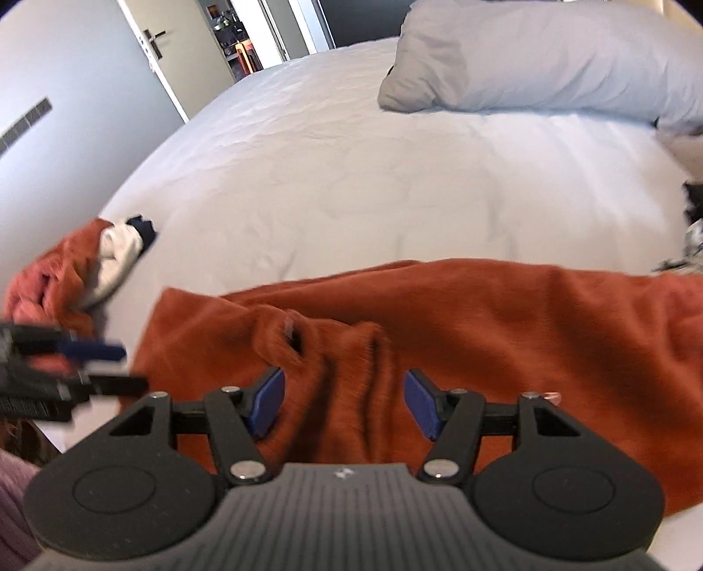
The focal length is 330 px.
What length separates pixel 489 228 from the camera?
35.4 cm

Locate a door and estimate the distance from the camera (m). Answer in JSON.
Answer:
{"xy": [176, 48], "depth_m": 1.567}

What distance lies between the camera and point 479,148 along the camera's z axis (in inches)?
17.94

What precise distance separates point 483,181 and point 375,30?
223.5 cm

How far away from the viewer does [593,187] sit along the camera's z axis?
0.346m

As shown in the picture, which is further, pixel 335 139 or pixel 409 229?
pixel 335 139

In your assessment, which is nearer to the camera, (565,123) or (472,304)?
(472,304)

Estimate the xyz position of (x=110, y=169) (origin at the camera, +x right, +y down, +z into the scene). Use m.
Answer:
(-1.383, -0.744, 1.442)

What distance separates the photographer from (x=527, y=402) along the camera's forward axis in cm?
8.2

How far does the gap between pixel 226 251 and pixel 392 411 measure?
0.343 meters

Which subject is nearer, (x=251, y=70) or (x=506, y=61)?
(x=506, y=61)

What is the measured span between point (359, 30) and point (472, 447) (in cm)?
262.9

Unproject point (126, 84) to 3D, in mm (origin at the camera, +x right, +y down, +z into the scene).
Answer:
(-1366, -1314, 1367)

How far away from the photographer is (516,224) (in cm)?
34.7

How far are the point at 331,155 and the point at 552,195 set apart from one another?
14.76 inches

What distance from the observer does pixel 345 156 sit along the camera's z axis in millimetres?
532

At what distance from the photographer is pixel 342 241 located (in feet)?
1.329

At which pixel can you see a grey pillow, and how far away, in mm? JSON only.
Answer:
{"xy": [549, 62], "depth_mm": 407}

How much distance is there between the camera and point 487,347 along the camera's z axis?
0.774ft
